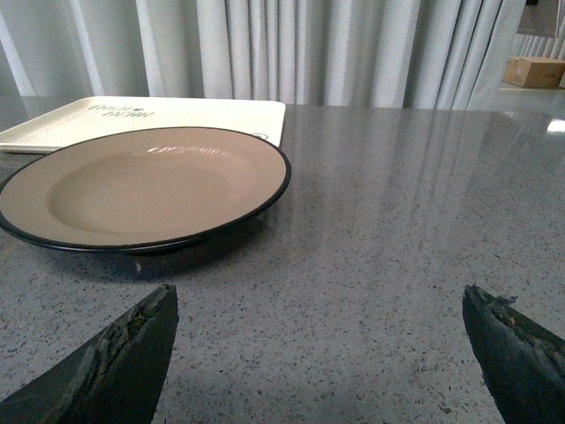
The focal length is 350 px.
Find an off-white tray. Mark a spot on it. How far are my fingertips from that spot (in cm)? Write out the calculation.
Where the fingertips would meet: pixel (310, 295), depth ≈ 10.0 cm
Off-white tray: pixel (89, 118), depth ≈ 59.7 cm
Forward = object depth - fingertip depth = 59.7 - 10.0 = 49.7 cm
Right of the fingertips ≈ -33.8 cm
Down from the fingertips ≈ -18.9 cm
Total distance = √(forward² + right² + down²) = √(49.7² + (-33.8)² + (-18.9)²) = 63.0 cm
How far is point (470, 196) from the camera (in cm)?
37.1
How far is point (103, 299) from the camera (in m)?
0.230
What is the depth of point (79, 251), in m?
0.198
